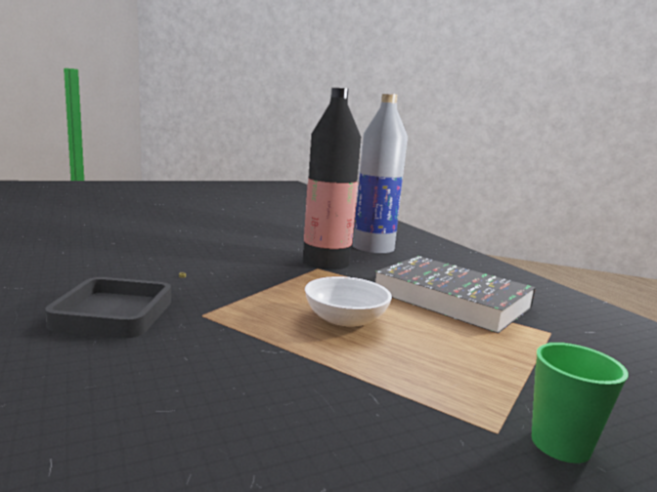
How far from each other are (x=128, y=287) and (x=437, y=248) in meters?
0.656

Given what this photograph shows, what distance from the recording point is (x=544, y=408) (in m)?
0.431

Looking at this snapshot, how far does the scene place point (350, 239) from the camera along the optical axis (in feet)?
2.934

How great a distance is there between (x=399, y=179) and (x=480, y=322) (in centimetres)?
39.0

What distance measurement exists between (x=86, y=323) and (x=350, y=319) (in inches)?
12.45

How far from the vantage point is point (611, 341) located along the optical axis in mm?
683

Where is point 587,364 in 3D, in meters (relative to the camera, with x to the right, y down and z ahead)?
(0.232, 0.107, 0.456)

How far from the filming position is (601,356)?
0.447 m

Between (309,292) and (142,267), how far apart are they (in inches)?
12.40

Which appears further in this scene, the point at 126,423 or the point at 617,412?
the point at 617,412

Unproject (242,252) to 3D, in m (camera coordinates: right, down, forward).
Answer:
(-0.165, 0.012, 0.944)

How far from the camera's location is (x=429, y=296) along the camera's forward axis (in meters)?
0.731

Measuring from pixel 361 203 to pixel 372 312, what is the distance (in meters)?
0.417

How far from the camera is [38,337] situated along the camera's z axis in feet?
1.827

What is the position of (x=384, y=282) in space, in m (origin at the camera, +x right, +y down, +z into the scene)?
(0.087, 0.057, 0.777)

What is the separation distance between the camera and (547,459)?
1.414 feet

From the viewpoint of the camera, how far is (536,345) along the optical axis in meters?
0.649

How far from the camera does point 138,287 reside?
687mm

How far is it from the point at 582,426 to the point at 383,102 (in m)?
0.706
